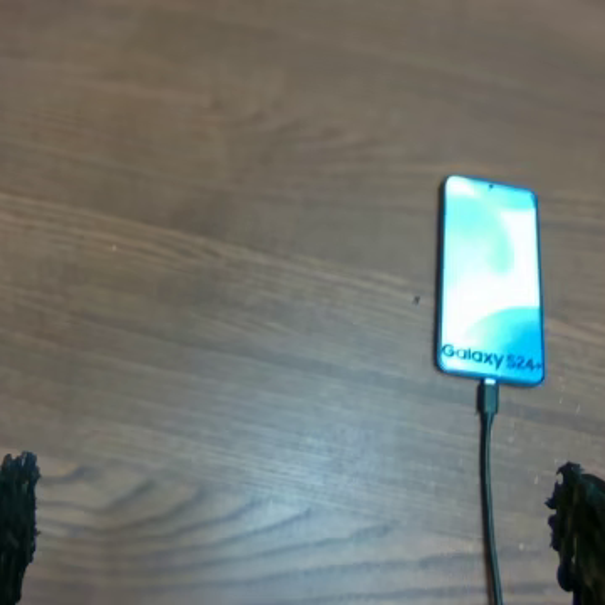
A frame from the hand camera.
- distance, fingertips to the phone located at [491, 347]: 30.0 centimetres
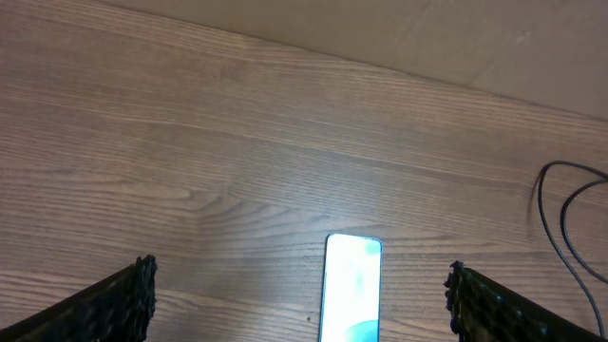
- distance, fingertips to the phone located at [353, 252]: 32.4 centimetres
